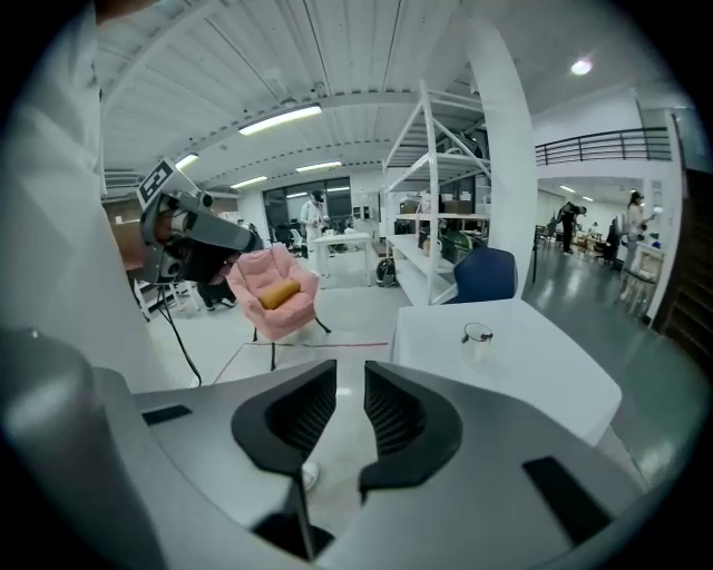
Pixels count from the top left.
Prompt: How far does the spot at x=260, y=156 lie from the point of view of this shot in cm? A rough figure will do.
Response: About 357 centimeters.

Prompt: Work out whether the spot at x=302, y=330 or the spot at x=491, y=381 is the more distant one.
Response: The spot at x=302, y=330.

Prompt: Tell me the distance from the camera to the spot at x=459, y=214. (Unit: cm) A rough figure will do.
Response: About 108 centimeters.

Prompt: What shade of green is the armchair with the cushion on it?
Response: It's pink, not green.

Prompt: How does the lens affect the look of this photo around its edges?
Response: The wide fisheye view bends straight lines and leaves the corners dark.

Prompt: What depth does the camera see the cup near x=478, y=337 at in cm? A rough figure will do.
Response: About 36 centimeters.

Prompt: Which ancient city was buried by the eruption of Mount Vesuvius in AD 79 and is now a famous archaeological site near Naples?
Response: Pompeii

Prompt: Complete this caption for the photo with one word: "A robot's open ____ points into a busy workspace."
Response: Gripper

